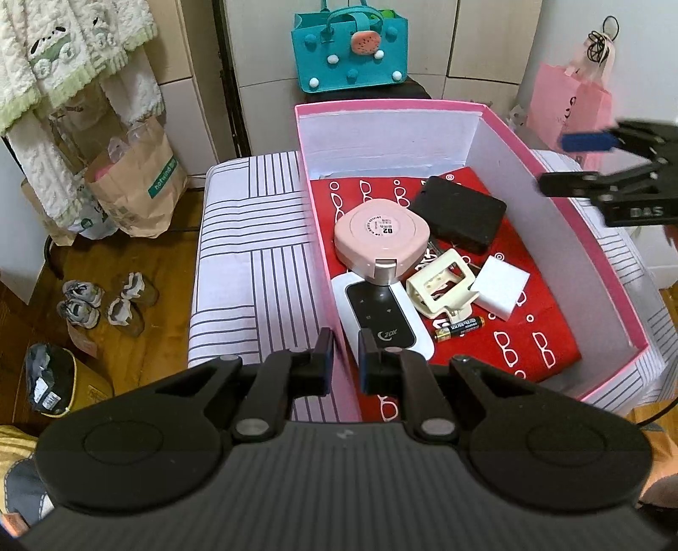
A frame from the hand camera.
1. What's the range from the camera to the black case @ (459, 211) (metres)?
0.290
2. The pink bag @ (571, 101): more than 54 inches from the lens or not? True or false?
false
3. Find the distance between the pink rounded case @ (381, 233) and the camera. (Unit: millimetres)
268
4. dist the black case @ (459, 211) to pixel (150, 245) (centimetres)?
122.7
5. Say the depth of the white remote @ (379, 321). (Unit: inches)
9.7
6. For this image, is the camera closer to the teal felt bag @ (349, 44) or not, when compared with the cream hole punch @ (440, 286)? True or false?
false
